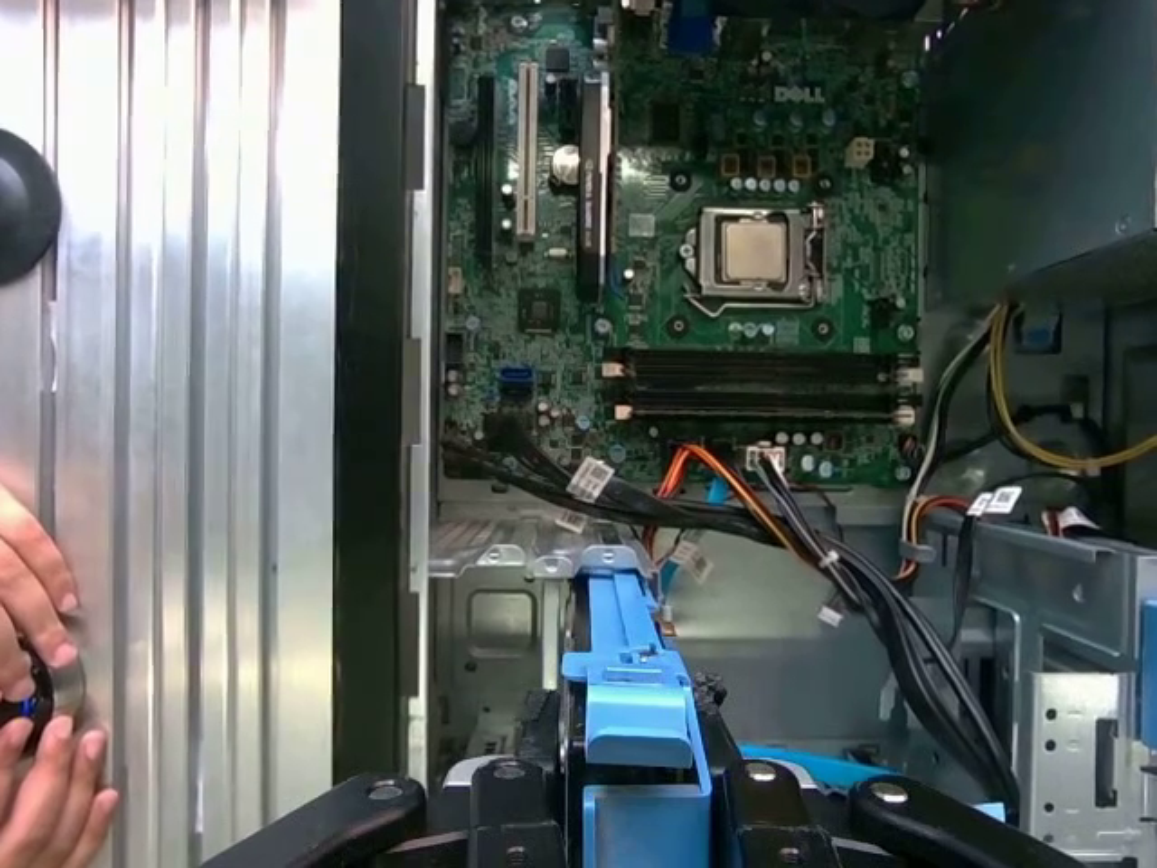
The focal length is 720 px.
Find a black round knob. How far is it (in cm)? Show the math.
Position in the image: (29, 194)
Opposite edges: (30, 147), (30, 270)
Size in pixels = 270 − 147 = 123 px
Actual size ≈ 6.4 cm
Depth = focal length × actual size / size in pixels = 720 × 6.4 / 123 = 37.5 cm
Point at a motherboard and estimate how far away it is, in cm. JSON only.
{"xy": [684, 239], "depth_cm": 36.5}
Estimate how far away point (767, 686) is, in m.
0.388
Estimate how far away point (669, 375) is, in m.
0.359
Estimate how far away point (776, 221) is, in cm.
36.3
